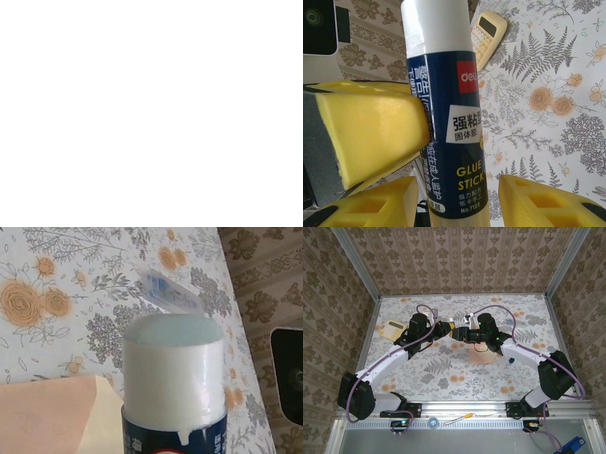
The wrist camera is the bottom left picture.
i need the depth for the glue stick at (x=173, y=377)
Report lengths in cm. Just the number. 7.9
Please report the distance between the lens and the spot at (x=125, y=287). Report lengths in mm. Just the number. 479
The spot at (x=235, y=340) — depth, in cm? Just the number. 68.2
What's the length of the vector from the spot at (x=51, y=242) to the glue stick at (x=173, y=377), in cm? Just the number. 36.1
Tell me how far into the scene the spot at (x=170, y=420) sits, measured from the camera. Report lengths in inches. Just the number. 3.2
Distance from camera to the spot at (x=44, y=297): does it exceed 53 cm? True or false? False.
